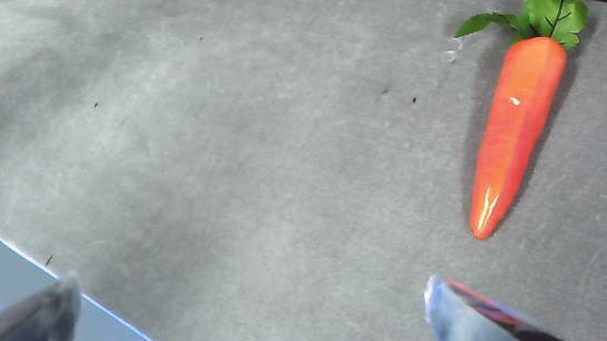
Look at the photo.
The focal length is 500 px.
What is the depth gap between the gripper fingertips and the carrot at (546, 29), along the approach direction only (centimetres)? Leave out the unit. 25.1
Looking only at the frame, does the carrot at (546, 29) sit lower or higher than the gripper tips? higher
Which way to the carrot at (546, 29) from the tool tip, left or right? right
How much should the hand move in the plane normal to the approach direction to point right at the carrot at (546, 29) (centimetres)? right by 19.9 / up by 5.1
